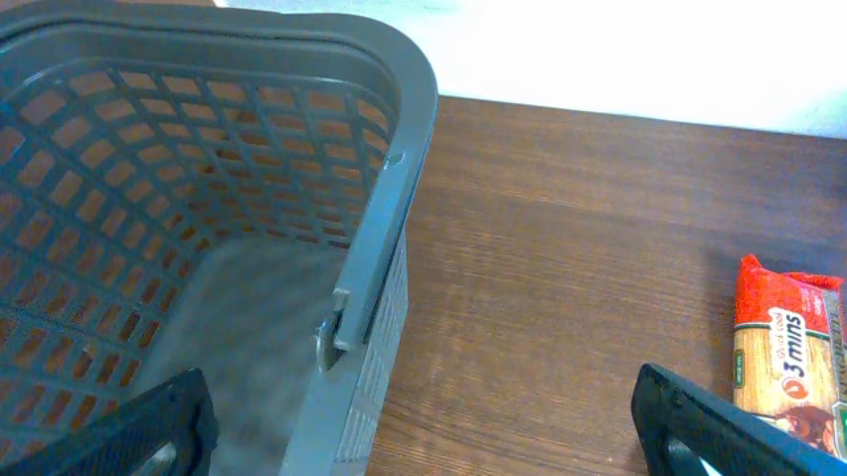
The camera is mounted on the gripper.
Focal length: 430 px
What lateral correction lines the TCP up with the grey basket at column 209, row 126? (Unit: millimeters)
167 mm left
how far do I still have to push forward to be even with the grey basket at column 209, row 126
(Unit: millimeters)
266 mm
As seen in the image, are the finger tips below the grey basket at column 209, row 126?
yes
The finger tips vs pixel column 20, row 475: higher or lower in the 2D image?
higher
